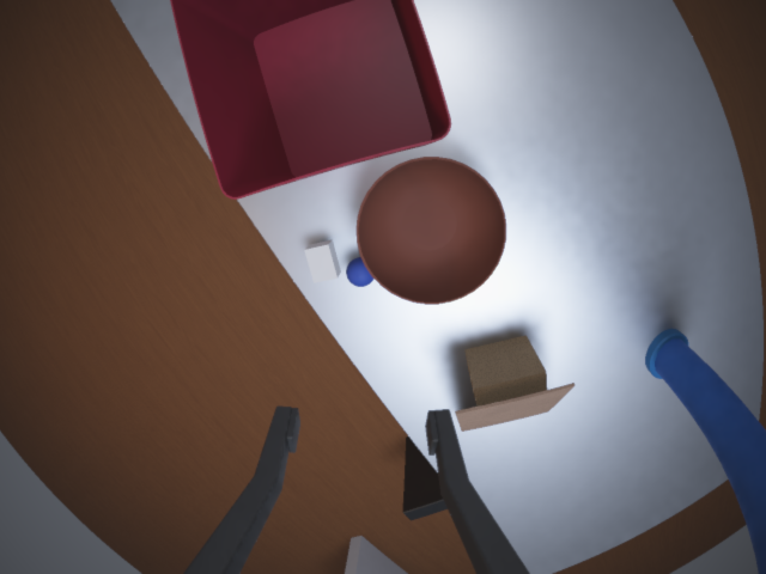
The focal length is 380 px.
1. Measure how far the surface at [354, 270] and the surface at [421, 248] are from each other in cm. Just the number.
9.5
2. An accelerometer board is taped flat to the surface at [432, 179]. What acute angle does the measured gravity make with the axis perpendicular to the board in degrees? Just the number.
43
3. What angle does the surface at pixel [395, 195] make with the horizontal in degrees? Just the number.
42
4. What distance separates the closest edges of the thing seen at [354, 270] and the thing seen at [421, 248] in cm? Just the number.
1.5
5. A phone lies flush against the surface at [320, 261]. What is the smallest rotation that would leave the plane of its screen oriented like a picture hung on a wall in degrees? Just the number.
90
